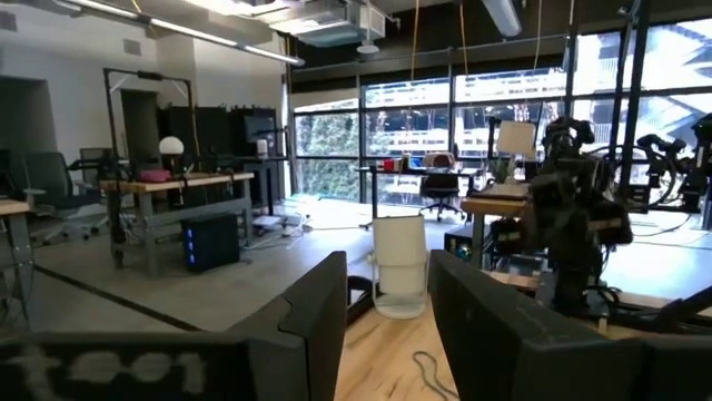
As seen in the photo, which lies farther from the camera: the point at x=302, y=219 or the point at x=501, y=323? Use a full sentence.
For the point at x=302, y=219 versus the point at x=501, y=323, the deeper object is the point at x=302, y=219.
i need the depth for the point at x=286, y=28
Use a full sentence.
In camera coordinates, the point at x=286, y=28 has a depth of 5.16 meters.
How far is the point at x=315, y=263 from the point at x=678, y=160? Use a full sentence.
The vector from the point at x=315, y=263 to the point at x=678, y=160 has a length of 2.81 meters.
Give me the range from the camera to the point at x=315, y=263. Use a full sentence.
From the lens, the point at x=315, y=263 is about 3.54 meters away.
